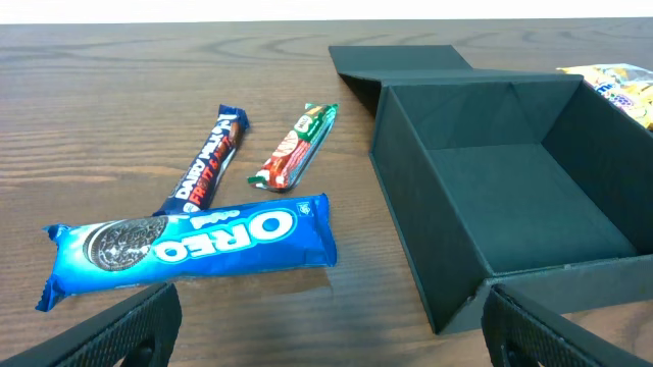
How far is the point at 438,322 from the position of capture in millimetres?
215

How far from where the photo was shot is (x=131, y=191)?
0.927ft

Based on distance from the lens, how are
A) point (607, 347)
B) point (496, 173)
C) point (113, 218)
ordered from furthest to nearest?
point (496, 173) → point (113, 218) → point (607, 347)

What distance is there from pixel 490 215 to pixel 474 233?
0.029 metres

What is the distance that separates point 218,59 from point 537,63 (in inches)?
18.68

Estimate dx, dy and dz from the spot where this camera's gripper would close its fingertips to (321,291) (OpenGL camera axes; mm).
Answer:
(-4, -42, -138)

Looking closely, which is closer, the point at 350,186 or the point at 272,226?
the point at 272,226

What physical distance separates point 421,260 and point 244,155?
7.51 inches

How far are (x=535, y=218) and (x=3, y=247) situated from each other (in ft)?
1.382

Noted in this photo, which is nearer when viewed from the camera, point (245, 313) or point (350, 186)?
point (245, 313)

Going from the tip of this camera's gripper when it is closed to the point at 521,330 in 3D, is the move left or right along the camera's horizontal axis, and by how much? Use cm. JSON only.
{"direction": "right", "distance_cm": 4.6}

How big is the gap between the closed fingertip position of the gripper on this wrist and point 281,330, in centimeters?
13.6

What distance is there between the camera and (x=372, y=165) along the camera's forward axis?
1.065ft

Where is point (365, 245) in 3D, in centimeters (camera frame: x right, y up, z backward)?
(2.9, -4.8, -26.2)

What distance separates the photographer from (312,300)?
228 mm

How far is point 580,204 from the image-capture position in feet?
0.996

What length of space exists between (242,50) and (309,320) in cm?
39.3

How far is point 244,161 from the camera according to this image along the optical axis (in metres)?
0.316

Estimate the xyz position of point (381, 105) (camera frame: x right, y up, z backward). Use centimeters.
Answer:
(4.5, 6.9, -29.0)

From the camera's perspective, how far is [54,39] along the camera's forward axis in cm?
45.9

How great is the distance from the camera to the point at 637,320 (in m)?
0.234

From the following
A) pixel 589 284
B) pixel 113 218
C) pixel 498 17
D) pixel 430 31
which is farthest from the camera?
pixel 498 17

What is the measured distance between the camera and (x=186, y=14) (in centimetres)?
52.6

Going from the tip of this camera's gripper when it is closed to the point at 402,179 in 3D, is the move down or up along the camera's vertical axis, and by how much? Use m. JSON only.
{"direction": "up", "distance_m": 0.037}

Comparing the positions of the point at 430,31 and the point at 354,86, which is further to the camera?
the point at 430,31

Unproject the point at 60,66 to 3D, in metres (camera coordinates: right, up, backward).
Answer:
(-0.338, 0.147, -0.412)

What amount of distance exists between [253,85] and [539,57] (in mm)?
451
